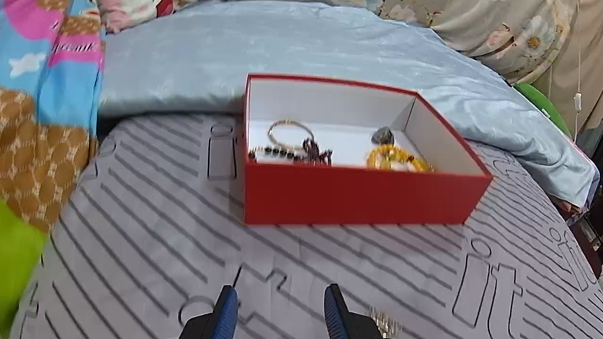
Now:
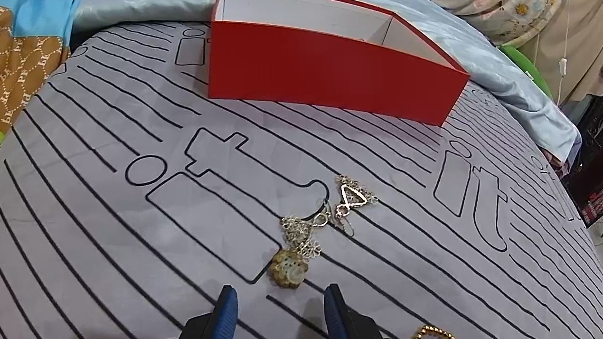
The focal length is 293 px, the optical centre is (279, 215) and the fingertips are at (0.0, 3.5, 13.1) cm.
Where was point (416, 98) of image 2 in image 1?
[441, 206]
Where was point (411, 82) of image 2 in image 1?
[437, 196]
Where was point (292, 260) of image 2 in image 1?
out of view
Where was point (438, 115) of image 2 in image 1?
[461, 215]
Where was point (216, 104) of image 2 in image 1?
[254, 234]
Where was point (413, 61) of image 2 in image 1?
[440, 178]
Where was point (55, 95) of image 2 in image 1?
[91, 209]
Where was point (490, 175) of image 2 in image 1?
[508, 270]
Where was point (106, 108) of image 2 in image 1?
[146, 237]
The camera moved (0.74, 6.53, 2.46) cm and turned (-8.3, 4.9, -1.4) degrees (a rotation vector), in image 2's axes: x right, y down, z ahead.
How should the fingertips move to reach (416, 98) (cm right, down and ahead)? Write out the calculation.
Match in image 1: (441, 206)
Lens distortion: too large to triangulate
Depth by eye ≈ 22.6 cm
Right of the camera ≈ 12.3 cm
Down from the camera ≈ -10.5 cm
From the fingertips = (right, down, depth) − fingertips = (12.3, -10.5, 22.6) − (0.0, 3.5, 13.1) = (12.3, -14.0, 9.5) cm
Between the fingers? no
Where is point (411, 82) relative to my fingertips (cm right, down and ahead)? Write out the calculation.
Match in image 1: (437, 196)
Lens distortion: too large to triangulate
Depth by eye ≈ 21.2 cm
Right of the camera ≈ 11.3 cm
Down from the camera ≈ -11.3 cm
From the fingertips = (right, down, depth) − fingertips = (11.3, -11.3, 21.2) − (0.0, 3.5, 13.1) = (11.3, -14.8, 8.1) cm
Between the fingers? no
